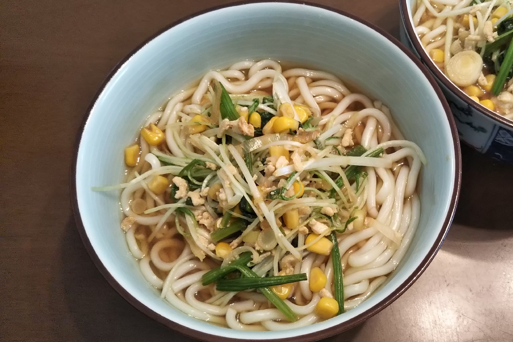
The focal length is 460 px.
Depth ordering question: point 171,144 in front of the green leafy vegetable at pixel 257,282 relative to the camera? no
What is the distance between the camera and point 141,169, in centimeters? ~24.8 cm
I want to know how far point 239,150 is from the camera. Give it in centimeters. ~22.4 cm
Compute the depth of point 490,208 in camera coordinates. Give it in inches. ~10.3 in
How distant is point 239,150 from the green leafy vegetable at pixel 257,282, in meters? ~0.064 m
